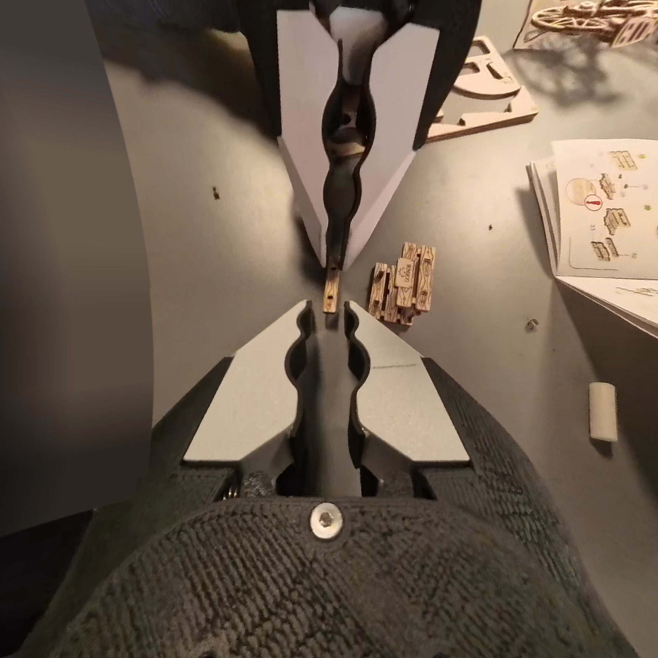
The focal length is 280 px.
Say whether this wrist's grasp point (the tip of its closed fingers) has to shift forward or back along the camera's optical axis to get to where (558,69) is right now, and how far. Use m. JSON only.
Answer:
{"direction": "forward", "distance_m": 0.069}

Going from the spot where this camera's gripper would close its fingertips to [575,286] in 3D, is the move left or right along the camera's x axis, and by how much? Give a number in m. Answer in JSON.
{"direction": "right", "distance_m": 0.136}

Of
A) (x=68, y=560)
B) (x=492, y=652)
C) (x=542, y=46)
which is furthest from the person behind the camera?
(x=542, y=46)

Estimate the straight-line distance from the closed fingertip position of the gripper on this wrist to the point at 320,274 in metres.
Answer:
0.022

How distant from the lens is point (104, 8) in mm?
212

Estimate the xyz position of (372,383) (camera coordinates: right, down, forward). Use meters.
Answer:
(0.013, 0.017, 0.085)

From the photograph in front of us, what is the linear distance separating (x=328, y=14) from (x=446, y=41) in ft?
0.165

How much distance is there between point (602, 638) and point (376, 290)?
134mm

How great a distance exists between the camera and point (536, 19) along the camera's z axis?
0.689ft

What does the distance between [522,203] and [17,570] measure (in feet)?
1.427

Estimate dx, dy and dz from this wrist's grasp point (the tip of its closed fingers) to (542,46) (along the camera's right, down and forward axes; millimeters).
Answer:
(178, -222, 77)

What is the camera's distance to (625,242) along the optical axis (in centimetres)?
16.4

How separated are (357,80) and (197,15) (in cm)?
16.7

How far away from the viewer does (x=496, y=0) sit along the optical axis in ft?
0.806

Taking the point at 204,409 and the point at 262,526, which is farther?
the point at 204,409

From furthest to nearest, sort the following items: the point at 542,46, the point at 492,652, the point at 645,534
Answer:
the point at 542,46, the point at 645,534, the point at 492,652

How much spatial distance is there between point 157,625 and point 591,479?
0.598 ft

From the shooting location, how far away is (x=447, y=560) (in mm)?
45

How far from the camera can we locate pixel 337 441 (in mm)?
136

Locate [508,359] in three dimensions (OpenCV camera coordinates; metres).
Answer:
(0.098, 0.017, 0.151)

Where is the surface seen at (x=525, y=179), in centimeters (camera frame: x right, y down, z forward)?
(13.4, -10.2, 18.8)

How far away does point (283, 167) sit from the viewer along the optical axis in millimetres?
185

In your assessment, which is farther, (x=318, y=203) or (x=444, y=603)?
(x=318, y=203)

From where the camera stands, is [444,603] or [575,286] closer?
[444,603]

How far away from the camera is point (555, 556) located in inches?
1.92

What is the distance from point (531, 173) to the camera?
0.190 m

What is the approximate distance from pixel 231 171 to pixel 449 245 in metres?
0.149
